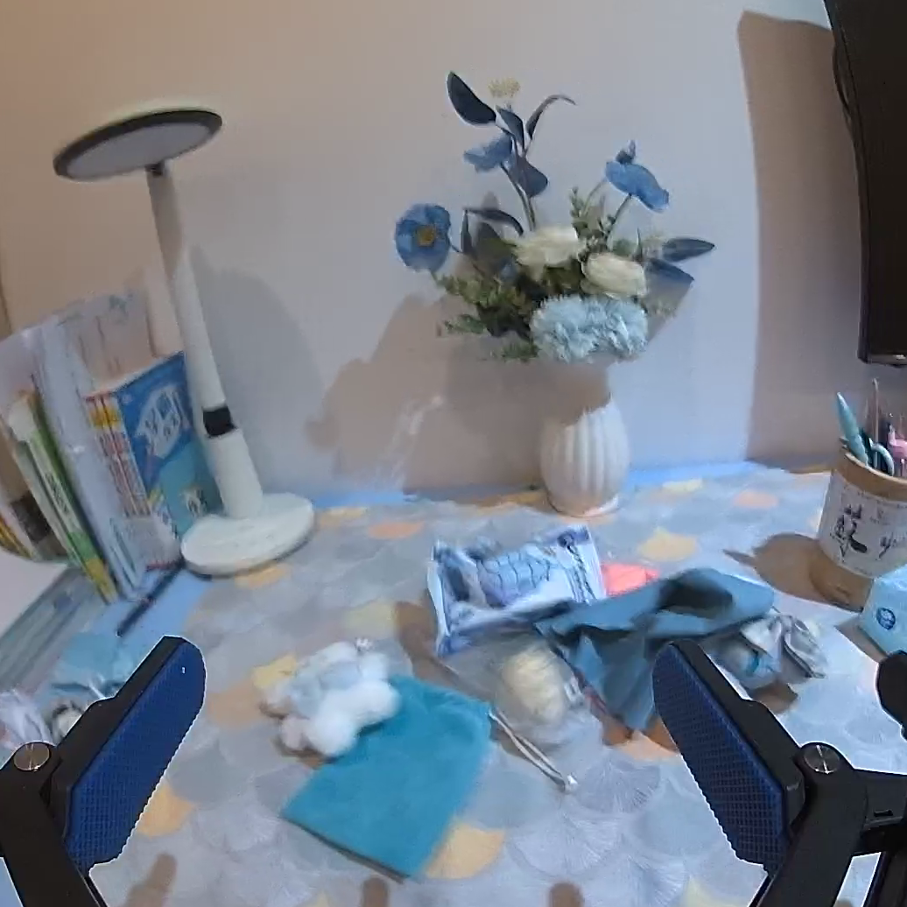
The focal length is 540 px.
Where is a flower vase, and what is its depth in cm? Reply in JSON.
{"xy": [584, 445], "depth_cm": 49.0}
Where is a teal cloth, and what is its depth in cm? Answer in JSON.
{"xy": [384, 800], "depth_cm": 26.4}
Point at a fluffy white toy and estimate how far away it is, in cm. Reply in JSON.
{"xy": [335, 694], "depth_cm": 30.4}
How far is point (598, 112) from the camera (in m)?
0.429
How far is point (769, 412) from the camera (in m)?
0.560
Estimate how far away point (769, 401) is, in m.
0.554
